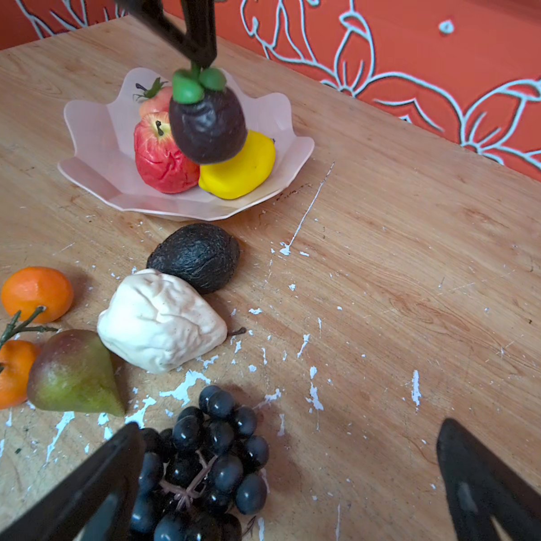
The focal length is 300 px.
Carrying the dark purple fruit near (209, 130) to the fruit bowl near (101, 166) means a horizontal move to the left in the frame.
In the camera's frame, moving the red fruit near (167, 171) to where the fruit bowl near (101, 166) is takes 0.072 m left, 0.008 m up and 0.007 m forward.
